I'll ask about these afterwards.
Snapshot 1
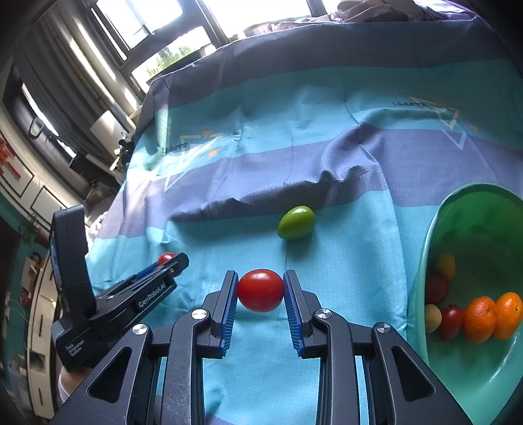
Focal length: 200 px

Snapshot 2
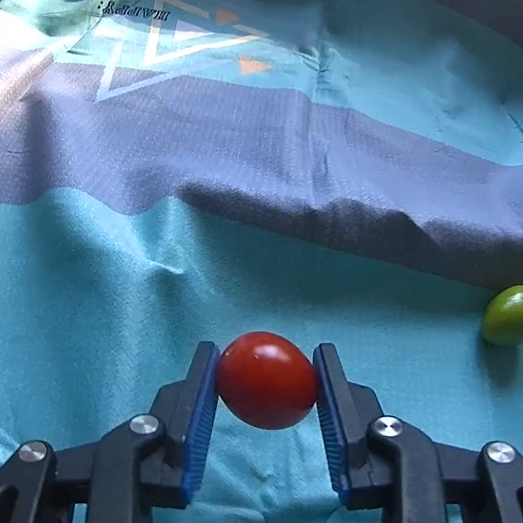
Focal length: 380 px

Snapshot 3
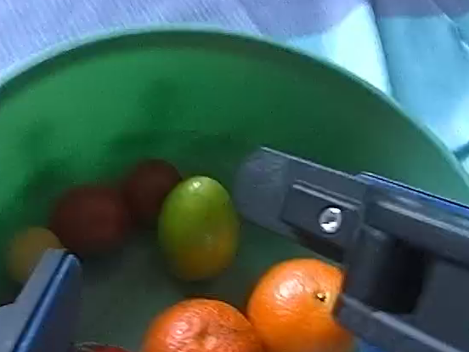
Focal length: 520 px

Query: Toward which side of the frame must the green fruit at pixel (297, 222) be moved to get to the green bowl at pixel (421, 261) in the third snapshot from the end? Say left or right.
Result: right
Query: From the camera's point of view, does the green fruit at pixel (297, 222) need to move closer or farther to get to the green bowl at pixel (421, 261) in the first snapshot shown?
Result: closer
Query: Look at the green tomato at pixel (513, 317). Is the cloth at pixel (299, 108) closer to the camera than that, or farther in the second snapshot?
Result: farther
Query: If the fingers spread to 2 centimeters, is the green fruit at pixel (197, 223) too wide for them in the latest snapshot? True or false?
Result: true
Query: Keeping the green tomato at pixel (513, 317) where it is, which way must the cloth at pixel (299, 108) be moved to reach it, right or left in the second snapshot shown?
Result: right
